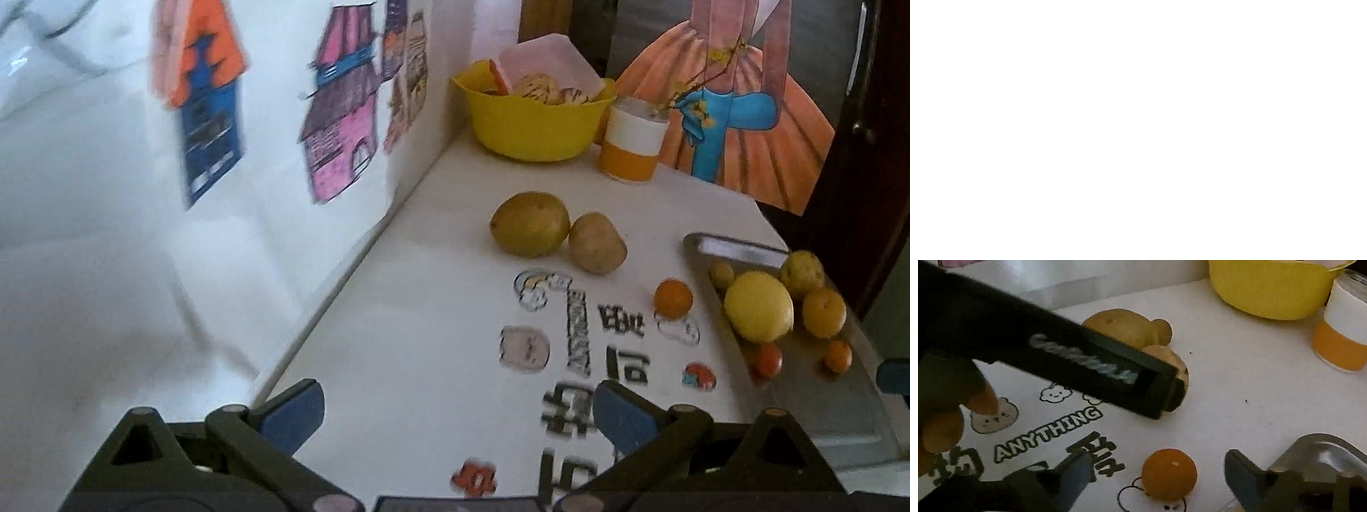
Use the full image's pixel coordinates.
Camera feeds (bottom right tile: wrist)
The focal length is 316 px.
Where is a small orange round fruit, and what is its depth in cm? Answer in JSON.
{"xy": [1169, 474], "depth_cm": 17.6}
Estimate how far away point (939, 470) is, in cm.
16.9
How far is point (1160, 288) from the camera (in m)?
0.440
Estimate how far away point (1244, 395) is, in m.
0.279
